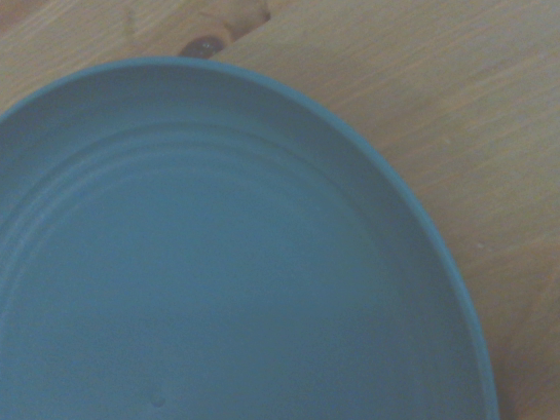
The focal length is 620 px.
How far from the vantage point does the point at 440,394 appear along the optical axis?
15.0cm

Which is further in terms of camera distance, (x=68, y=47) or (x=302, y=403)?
(x=68, y=47)

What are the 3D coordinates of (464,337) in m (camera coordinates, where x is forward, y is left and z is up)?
(0.142, -0.042, -0.029)

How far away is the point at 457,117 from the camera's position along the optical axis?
6.61 inches

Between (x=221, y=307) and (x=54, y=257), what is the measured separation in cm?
6.4

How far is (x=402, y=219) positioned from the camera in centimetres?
15.3

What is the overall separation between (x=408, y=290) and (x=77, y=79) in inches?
4.52

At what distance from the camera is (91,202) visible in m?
0.205

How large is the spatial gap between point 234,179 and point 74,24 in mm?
93

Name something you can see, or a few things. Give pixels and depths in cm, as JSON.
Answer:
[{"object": "plate", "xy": [213, 294], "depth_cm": 18.5}]

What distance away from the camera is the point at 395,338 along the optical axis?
0.524 feet

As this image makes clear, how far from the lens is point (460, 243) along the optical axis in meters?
0.163

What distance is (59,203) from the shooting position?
0.208 m

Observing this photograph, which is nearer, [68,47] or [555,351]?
[555,351]

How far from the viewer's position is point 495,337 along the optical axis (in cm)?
15.7

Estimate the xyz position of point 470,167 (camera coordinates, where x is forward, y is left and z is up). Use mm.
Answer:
(165, -50, 11)

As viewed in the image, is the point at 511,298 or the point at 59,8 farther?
the point at 59,8

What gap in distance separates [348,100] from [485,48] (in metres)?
0.039
